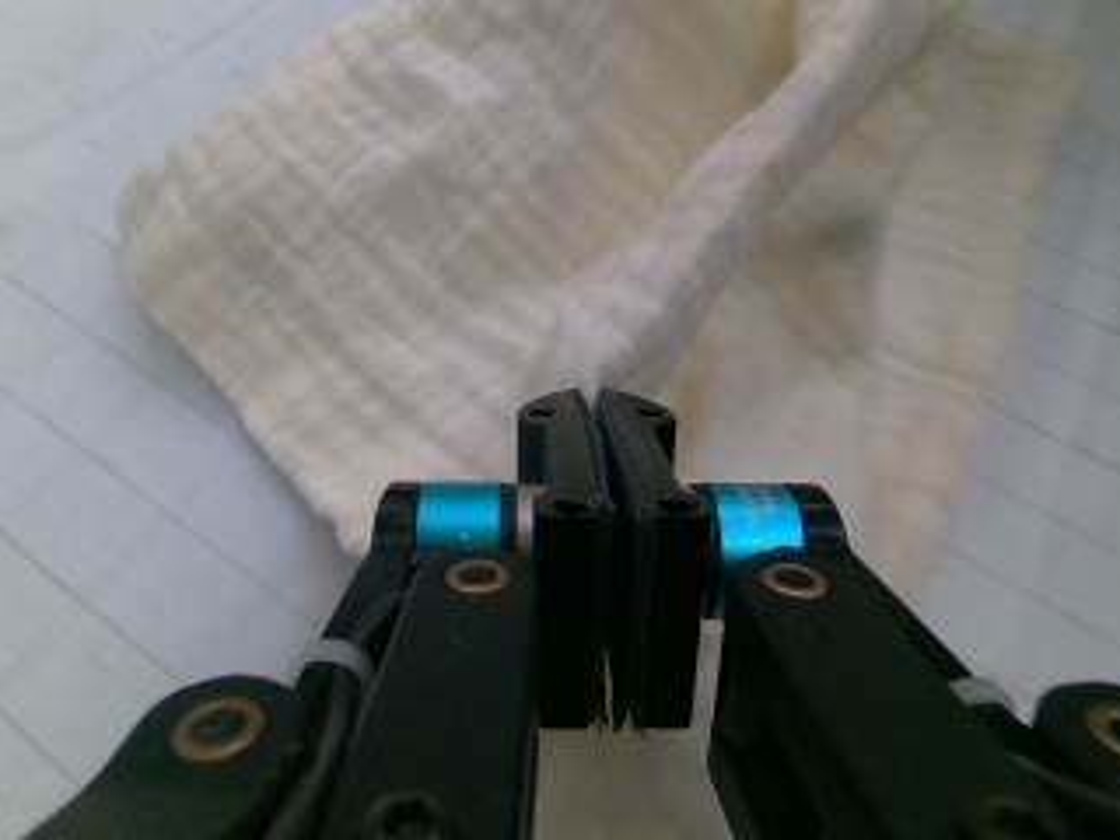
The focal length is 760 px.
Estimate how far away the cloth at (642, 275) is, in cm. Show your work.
Actual size ≈ 20.8 cm
Endpoints: (125, 233), (1008, 305)
Size in the image = sqrt((1008 - 125)^2 + (305 - 233)^2) = 886 px
Distance = focal length * actual size / size in the image = 760 * 20.8 / 886 = 17.8 cm
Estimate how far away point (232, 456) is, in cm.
14.7
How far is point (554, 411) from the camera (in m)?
0.103
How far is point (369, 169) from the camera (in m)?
0.170
